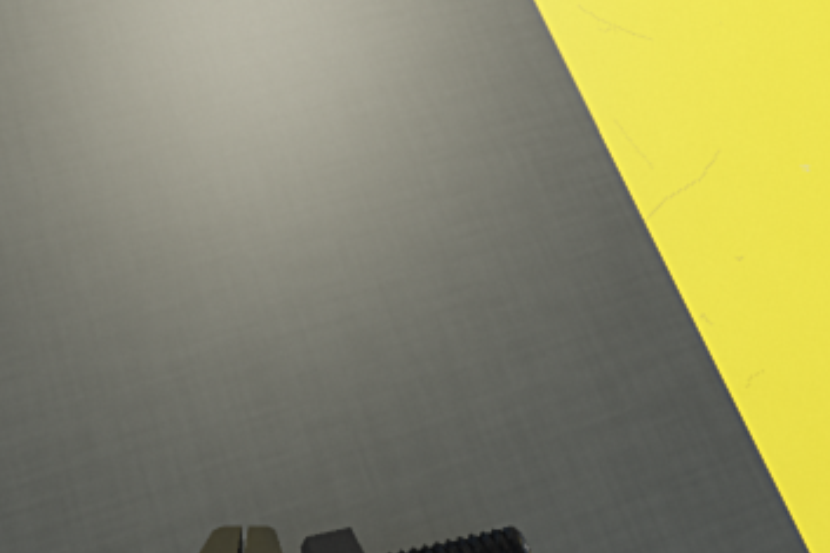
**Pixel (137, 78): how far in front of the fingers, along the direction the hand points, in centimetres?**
I'd say 18.6 cm.

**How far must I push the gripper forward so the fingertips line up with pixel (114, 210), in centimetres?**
That'd be 15.7 cm.

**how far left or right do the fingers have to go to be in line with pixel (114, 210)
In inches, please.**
Something like 2.0 in to the left.

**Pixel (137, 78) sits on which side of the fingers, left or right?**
Left, judging by the image.

